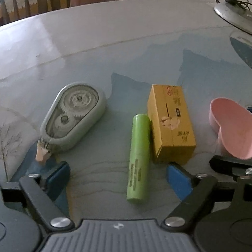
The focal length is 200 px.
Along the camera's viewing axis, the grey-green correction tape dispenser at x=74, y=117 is 0.177 m out.
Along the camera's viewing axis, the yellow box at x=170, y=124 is 0.162 m out.
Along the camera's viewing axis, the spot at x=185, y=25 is 0.349 m out.
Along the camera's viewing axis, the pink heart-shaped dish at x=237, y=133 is 0.183 m out.
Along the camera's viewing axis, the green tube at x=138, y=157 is 0.159 m out.
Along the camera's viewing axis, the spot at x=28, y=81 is 0.218 m out.
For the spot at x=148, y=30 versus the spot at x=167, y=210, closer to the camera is the spot at x=167, y=210.
